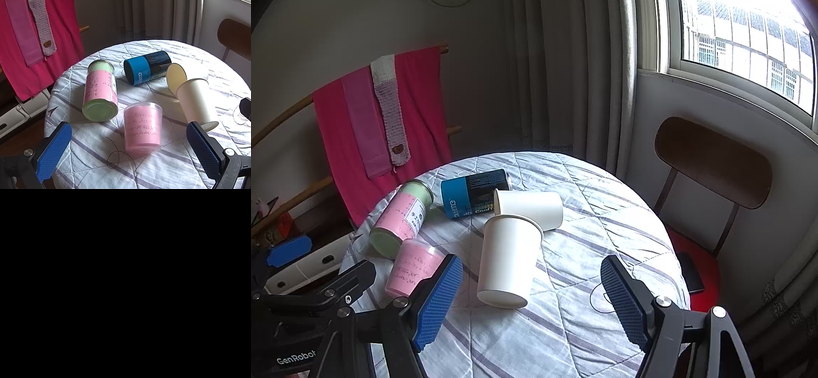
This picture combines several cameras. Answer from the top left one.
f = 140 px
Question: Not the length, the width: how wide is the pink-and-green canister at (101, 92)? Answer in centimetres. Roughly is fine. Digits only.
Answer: 6

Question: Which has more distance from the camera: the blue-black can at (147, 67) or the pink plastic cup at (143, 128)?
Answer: blue-black can

